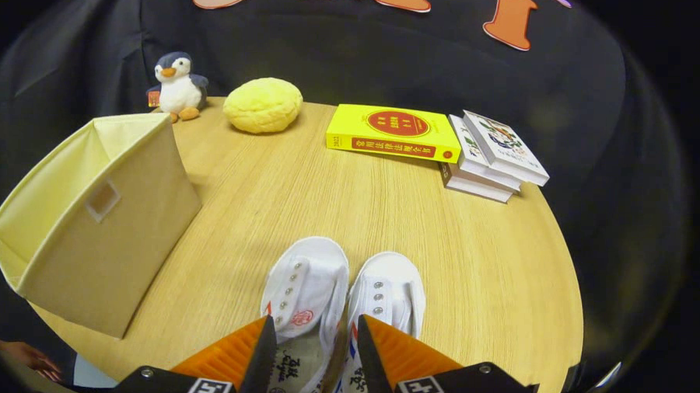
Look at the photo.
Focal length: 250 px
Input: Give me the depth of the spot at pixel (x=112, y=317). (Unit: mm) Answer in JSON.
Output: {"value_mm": 149}
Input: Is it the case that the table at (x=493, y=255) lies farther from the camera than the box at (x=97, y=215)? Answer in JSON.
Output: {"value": true}
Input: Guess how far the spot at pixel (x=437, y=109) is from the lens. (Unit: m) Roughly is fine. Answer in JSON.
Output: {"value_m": 0.65}
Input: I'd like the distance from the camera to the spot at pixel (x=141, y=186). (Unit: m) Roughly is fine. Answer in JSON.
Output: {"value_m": 0.20}
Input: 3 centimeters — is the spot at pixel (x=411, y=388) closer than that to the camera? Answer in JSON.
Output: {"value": false}
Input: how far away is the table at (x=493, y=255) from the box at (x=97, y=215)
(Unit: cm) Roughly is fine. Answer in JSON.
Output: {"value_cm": 48}
